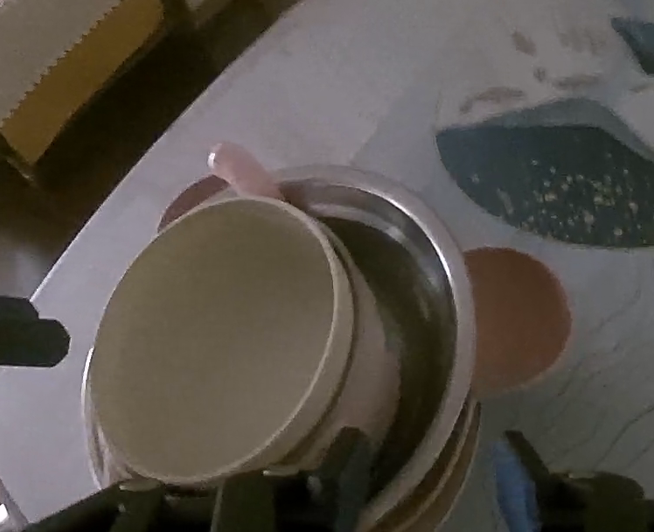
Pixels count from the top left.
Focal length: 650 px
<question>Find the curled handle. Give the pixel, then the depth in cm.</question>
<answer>(x=241, y=166), 24.6 centimetres</answer>
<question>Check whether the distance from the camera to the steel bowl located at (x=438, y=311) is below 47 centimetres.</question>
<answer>Yes.</answer>
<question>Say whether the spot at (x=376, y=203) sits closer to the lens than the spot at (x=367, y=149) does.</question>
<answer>Yes.</answer>
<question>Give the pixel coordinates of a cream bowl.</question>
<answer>(x=219, y=337)</answer>
